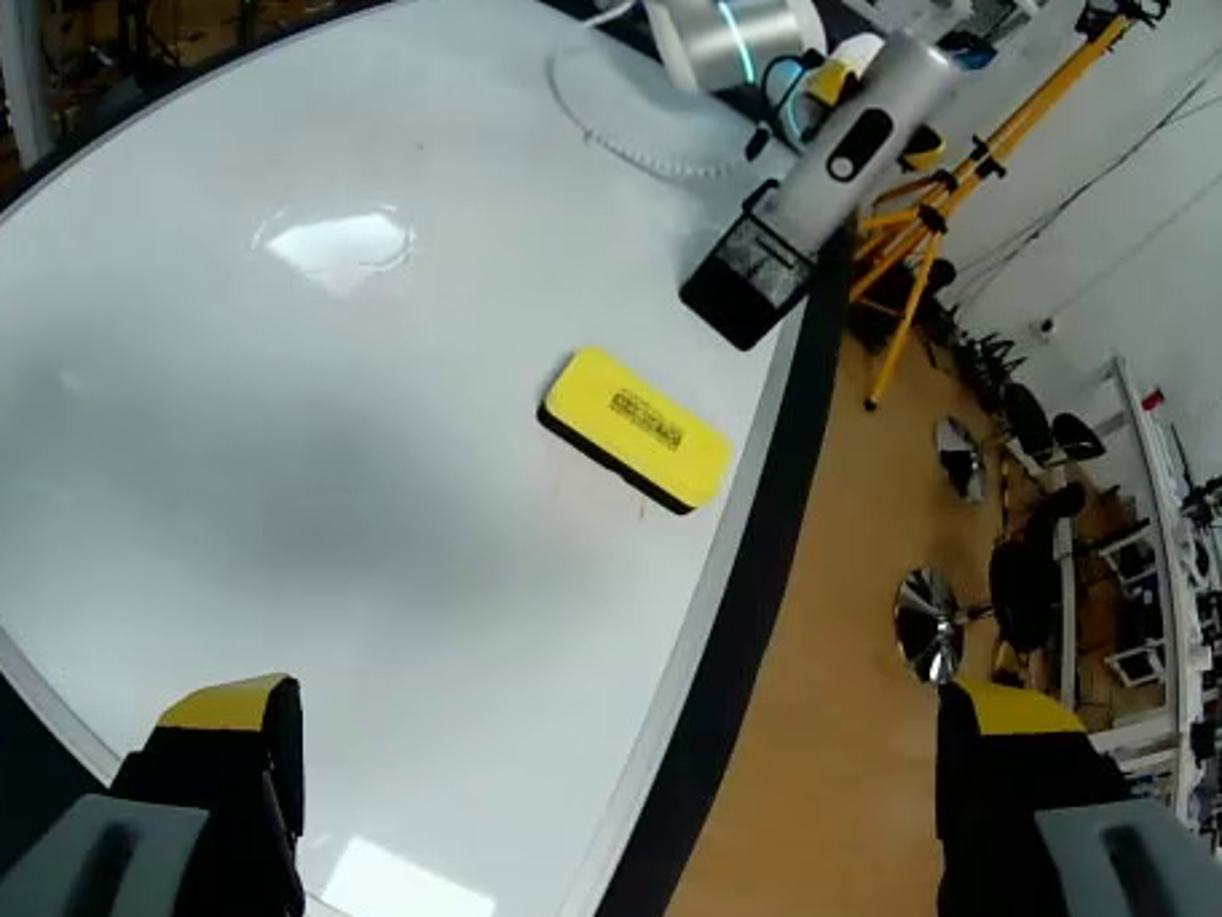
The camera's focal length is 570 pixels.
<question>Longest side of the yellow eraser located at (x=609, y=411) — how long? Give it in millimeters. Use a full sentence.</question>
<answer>The estimate for the length of the yellow eraser located at (x=609, y=411) is 110 millimeters.</answer>
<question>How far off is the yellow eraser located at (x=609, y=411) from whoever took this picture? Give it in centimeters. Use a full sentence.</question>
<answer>In this image, the depth of the yellow eraser located at (x=609, y=411) is roughly 31.4 centimeters.</answer>
